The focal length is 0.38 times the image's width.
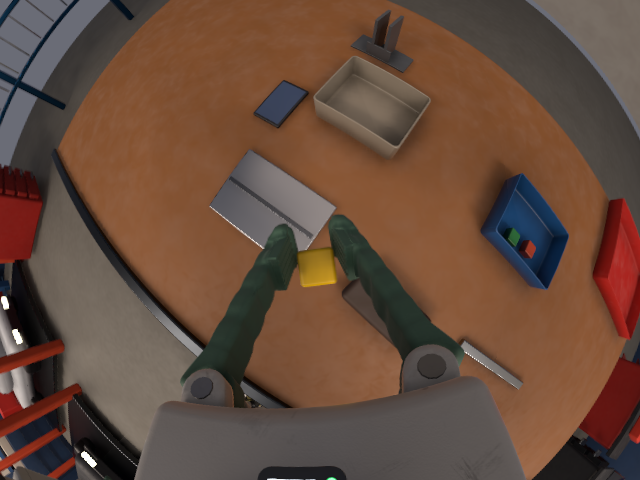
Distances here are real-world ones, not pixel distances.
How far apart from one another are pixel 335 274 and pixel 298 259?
28mm

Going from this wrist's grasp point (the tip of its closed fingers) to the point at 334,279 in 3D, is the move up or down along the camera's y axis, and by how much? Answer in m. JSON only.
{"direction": "down", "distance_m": 0.027}

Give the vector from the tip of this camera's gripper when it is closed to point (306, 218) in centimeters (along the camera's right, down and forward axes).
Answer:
(-1.6, -3.2, 18.9)

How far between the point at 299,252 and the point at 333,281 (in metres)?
0.031

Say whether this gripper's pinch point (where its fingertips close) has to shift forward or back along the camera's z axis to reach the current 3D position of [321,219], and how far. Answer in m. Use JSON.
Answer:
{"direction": "forward", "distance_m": 0.188}

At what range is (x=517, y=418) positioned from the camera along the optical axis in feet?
1.087

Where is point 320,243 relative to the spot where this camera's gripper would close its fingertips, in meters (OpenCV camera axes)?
(0.006, 0.006, 0.193)

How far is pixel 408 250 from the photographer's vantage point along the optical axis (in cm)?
36.1

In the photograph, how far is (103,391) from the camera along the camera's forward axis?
130.3 centimetres

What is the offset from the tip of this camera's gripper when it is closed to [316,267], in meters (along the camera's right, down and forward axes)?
(0.002, 0.019, -0.011)

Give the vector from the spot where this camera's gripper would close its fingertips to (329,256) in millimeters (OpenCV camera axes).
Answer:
(11, 11, -12)

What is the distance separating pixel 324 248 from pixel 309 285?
28 mm

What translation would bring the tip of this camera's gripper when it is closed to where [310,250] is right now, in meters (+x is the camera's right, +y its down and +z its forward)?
(-0.002, 0.007, -0.010)

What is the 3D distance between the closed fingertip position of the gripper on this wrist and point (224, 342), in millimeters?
104

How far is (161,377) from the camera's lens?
1.262 meters

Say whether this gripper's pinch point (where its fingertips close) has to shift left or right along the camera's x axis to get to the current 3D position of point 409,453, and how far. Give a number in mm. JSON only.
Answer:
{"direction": "right", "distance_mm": 24}

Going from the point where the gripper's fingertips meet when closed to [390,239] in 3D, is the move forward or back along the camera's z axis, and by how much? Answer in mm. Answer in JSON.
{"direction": "forward", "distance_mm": 187}

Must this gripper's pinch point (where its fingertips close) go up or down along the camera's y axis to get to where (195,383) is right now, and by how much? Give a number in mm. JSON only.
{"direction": "down", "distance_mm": 51}

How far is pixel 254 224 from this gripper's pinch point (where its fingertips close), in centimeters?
21.8

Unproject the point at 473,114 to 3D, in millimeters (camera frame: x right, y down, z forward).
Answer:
(297, -243, 359)
